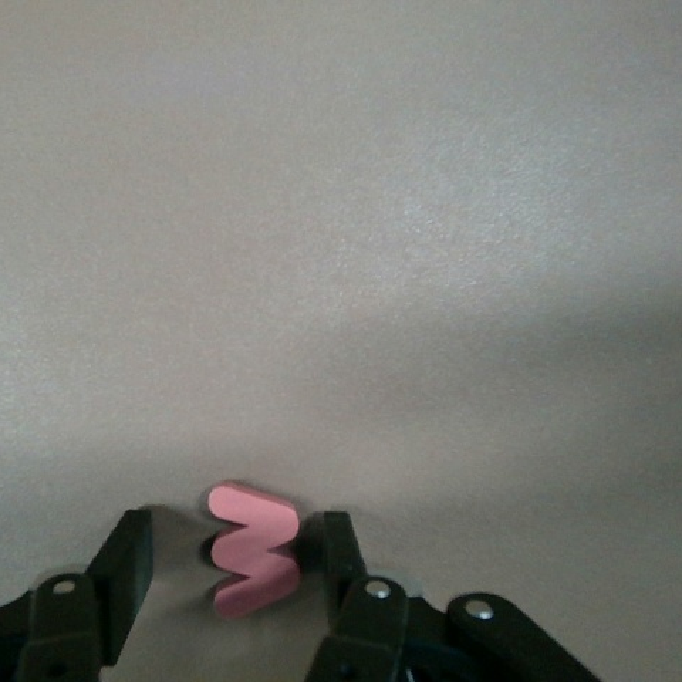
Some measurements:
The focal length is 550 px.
<question>distance gripper fingertips→the red lowercase letter, in cm?</question>
<answer>1.7</answer>
